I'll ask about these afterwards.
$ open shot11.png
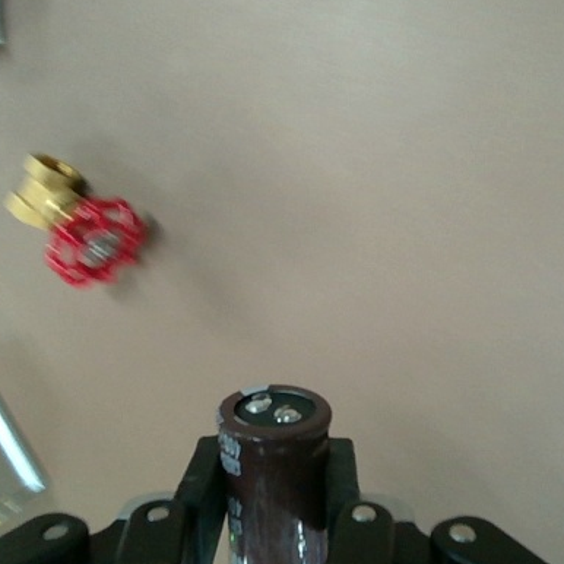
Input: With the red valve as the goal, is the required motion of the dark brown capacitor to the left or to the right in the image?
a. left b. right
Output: a.
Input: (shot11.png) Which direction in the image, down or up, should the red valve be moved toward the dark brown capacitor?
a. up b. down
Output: b.
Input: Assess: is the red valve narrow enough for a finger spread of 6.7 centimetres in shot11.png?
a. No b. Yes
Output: b.
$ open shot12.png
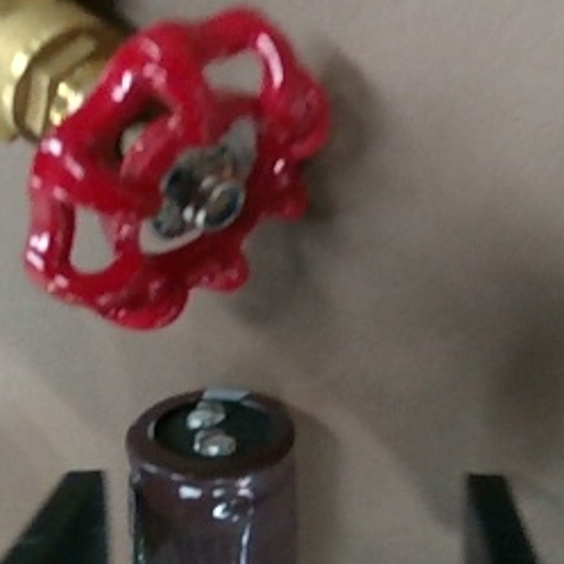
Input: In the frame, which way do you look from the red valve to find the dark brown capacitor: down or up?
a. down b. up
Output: a.
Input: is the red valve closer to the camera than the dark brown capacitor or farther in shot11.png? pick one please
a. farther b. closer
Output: a.
